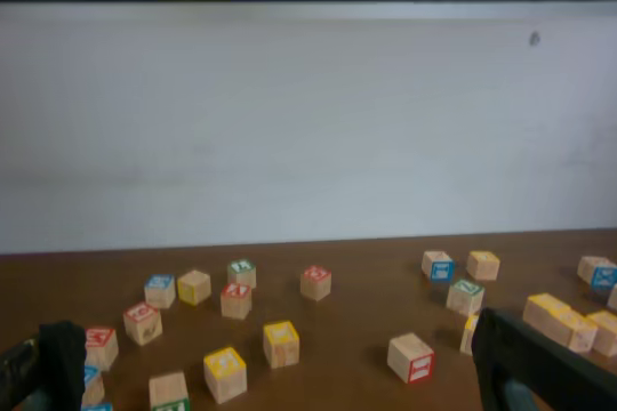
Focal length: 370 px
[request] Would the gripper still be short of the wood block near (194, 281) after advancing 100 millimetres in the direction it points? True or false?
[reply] True
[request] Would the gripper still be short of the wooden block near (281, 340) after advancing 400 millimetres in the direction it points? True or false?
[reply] False
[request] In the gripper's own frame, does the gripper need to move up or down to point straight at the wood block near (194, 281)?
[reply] Down
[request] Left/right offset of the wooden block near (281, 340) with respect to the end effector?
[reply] Right: 13 millimetres
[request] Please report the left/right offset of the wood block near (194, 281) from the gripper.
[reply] Left: 96 millimetres
